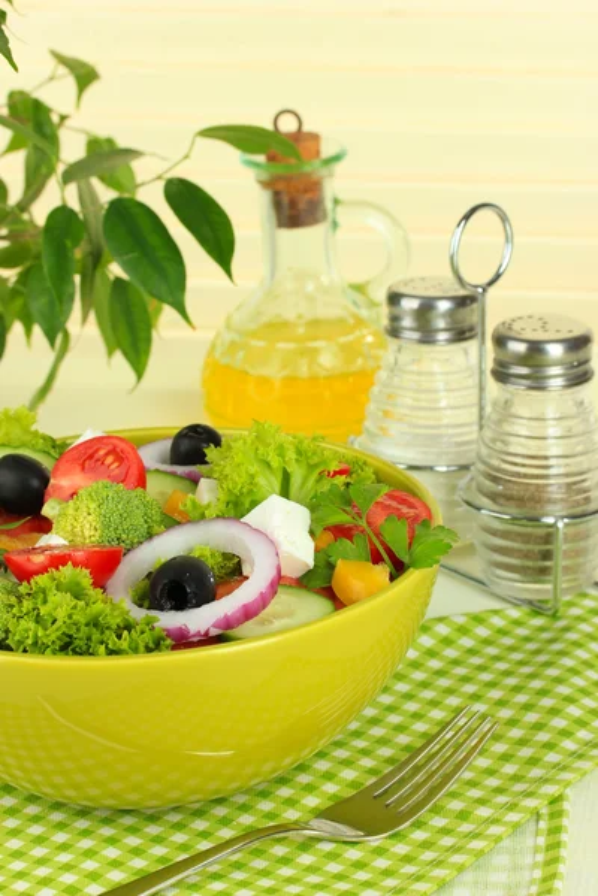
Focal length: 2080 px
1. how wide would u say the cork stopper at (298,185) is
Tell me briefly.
Somewhere near 28 mm.
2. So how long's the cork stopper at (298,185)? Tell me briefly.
Around 57 mm long.
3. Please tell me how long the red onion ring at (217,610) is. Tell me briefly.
around 59 mm
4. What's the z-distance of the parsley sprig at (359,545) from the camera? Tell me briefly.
Looks like 733 mm.
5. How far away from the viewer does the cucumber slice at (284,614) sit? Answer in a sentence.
That's 698 mm.
